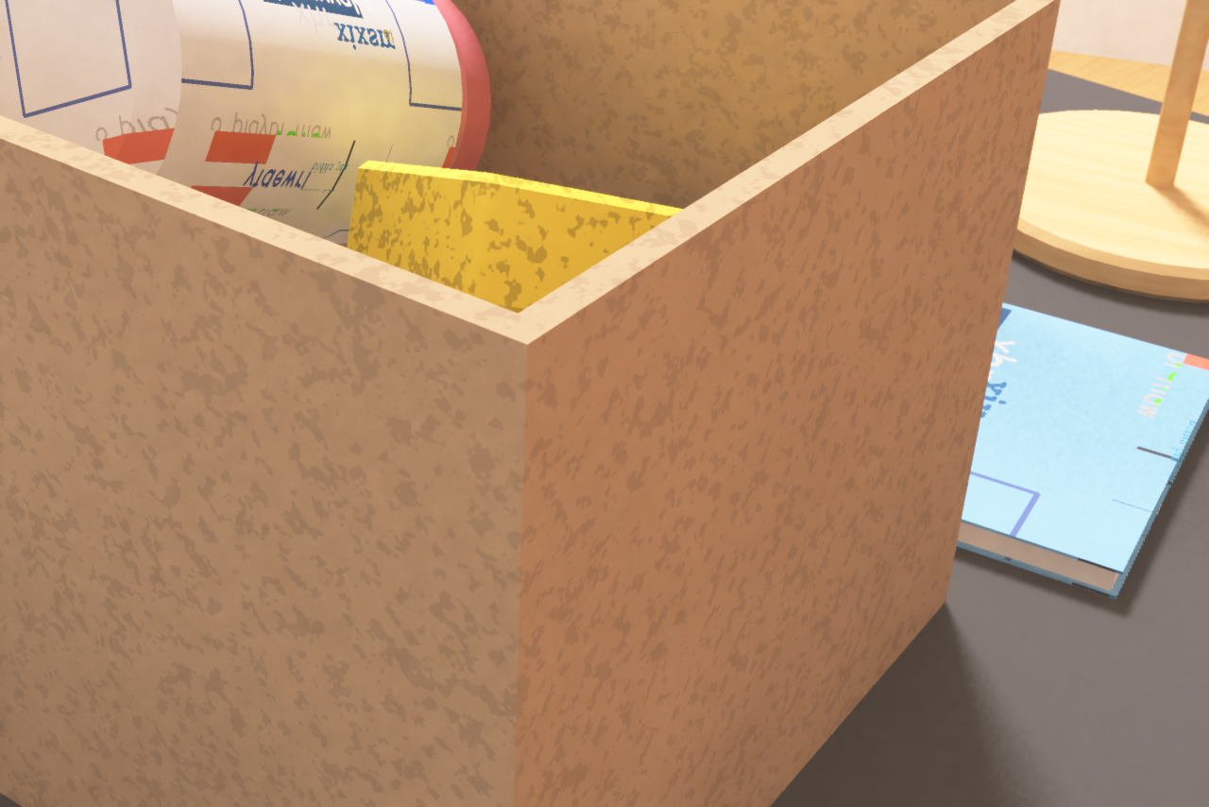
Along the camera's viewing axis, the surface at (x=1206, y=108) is 303 cm out.
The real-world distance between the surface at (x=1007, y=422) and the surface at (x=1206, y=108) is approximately 270 cm.
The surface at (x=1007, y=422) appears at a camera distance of 54 cm.
